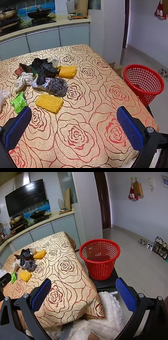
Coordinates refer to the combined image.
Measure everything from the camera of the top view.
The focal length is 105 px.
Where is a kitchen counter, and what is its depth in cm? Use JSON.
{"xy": [43, 26], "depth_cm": 98.6}
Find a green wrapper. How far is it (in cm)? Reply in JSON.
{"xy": [19, 102], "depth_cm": 28.6}
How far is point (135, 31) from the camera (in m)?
1.92
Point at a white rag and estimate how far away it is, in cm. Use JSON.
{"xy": [23, 81], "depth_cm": 34.5}
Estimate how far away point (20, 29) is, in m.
0.95
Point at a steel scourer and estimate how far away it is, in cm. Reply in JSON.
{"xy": [56, 87], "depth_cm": 31.7}
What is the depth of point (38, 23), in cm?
107.6
